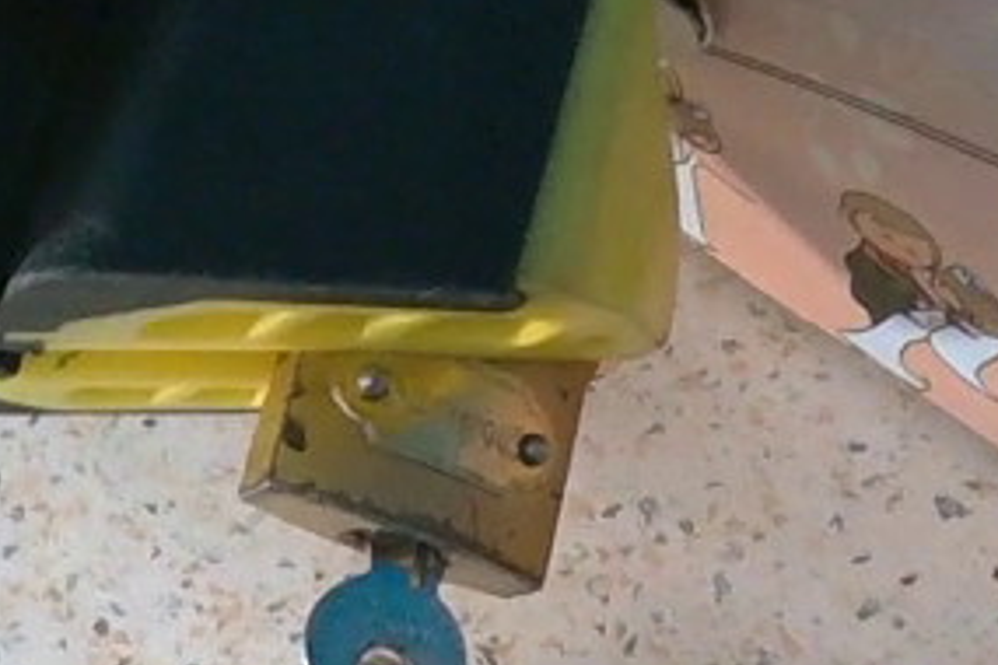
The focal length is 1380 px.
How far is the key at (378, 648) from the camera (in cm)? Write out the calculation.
Real span ≈ 1.5 cm
Endpoints: (306, 664), (460, 631)
Span in pixels = √((460 − 306)² + (664 − 631)²) = 157 px
Depth = focal length × real span ÷ span in pixels = 1380 × 1.5 ÷ 157 = 13.2 cm
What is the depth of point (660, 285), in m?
0.133
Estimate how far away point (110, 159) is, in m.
0.090
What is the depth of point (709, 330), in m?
0.202
